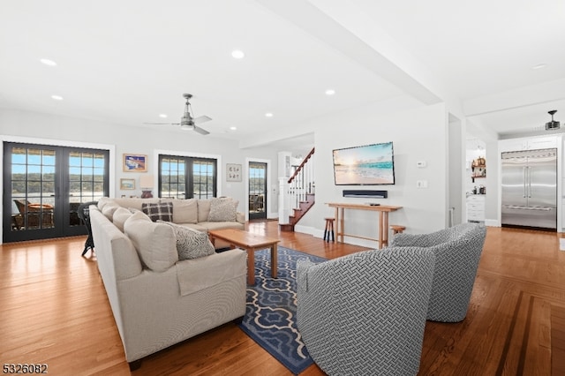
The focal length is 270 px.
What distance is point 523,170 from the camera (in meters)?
6.98

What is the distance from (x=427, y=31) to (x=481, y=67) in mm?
1379

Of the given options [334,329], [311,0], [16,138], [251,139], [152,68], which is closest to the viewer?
[334,329]

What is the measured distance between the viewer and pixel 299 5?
1912mm

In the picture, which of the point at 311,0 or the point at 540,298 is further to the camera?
the point at 540,298

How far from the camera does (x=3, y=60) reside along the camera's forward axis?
3260 millimetres

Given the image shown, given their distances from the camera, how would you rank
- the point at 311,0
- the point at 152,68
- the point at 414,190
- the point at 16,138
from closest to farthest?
the point at 311,0 < the point at 152,68 < the point at 414,190 < the point at 16,138

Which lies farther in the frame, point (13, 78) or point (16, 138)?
point (16, 138)

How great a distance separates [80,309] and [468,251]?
3.53 meters

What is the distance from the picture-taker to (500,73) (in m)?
3.66

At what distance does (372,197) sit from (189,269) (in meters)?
3.92

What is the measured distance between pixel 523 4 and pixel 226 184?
733 centimetres

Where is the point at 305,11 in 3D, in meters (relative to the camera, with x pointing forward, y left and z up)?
(1.99, -0.17, 1.31)

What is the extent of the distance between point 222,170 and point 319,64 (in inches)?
217

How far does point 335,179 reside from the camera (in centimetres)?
557

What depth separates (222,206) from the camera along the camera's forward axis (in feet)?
17.3

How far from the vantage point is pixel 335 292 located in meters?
1.53

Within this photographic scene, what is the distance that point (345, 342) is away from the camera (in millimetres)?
1521

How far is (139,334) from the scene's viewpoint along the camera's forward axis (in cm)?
175

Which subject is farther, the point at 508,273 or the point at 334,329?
the point at 508,273

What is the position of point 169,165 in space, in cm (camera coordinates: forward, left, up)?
(750, 317, 63)

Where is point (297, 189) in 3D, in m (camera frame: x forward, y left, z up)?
(7.09, -0.41, -0.04)

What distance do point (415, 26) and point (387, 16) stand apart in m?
0.38
